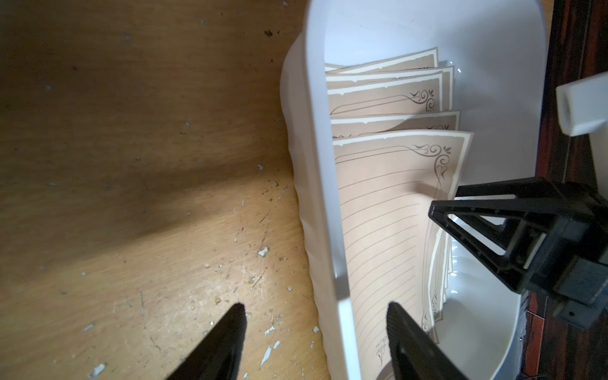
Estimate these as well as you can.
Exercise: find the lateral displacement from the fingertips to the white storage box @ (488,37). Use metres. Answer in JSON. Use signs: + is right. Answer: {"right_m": 0.146}
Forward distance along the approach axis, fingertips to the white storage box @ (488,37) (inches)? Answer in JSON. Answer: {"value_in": 5.8}
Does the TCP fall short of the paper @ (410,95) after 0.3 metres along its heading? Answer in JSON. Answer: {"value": false}
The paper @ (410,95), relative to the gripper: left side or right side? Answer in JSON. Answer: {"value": "right"}
